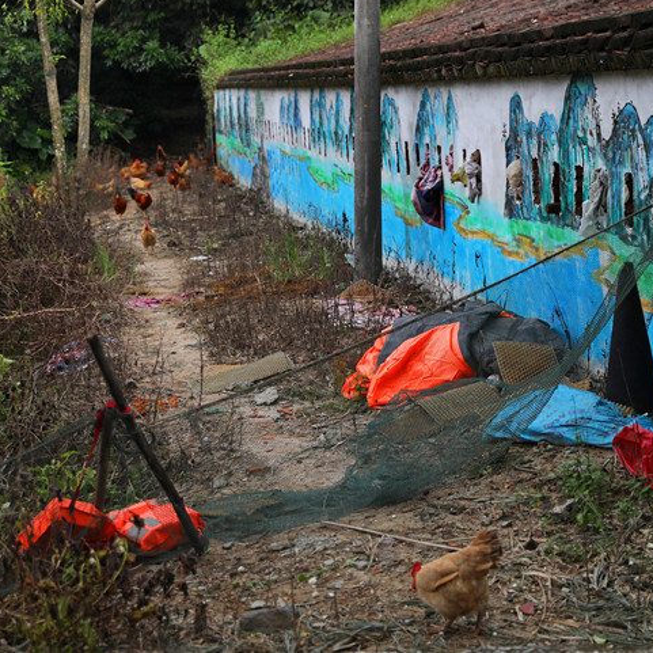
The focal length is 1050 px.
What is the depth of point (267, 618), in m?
4.01
